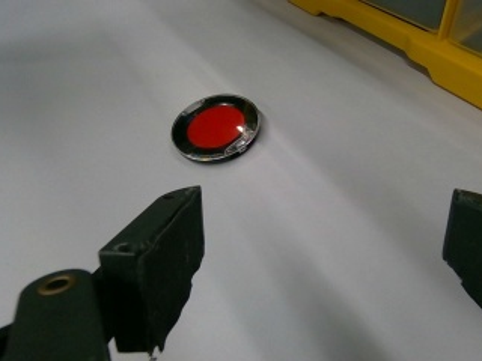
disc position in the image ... 216,127
